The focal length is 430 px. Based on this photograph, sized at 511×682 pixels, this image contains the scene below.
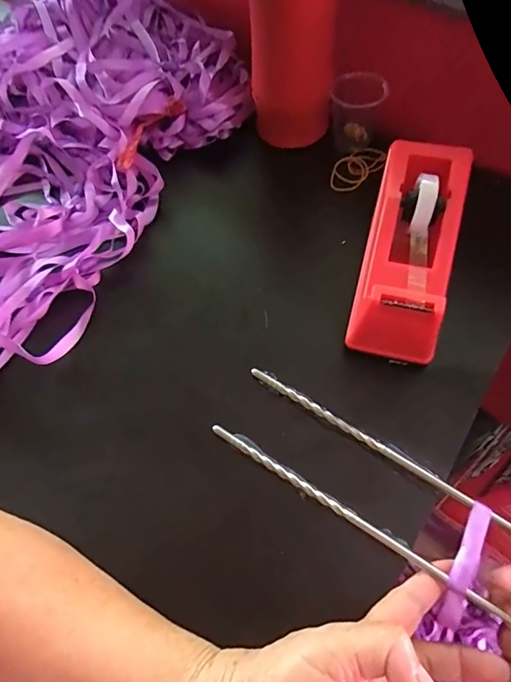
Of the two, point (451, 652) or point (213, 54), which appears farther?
point (213, 54)

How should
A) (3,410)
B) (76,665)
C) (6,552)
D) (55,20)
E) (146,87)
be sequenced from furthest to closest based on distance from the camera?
1. (55,20)
2. (146,87)
3. (3,410)
4. (6,552)
5. (76,665)

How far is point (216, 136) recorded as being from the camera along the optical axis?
0.43 metres

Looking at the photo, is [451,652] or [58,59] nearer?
[451,652]

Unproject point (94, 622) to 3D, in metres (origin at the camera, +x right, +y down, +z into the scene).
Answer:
(-0.081, 0.142, 0.219)

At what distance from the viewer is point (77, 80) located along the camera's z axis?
1.328 feet

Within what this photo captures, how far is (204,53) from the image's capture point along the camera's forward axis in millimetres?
440

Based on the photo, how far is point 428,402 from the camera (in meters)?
0.31

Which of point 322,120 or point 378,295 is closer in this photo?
point 378,295

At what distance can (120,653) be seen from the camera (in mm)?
209

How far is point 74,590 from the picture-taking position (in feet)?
0.75

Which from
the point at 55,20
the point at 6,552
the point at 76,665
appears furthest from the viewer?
the point at 55,20

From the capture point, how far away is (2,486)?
0.977 feet

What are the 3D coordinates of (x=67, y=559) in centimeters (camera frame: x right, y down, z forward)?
(-10.6, 12.4, 24.5)

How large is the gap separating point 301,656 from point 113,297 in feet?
0.95

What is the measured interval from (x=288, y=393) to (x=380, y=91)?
27.8 cm

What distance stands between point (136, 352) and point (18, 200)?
0.21m

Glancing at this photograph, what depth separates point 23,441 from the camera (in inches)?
12.72

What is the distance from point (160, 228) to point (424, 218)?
23.3cm

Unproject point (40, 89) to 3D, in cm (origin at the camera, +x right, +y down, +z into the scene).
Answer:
(-21.2, -24.8, 42.5)

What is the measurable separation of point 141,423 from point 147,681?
0.16 metres

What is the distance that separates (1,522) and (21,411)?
10.9cm

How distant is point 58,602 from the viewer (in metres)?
0.22
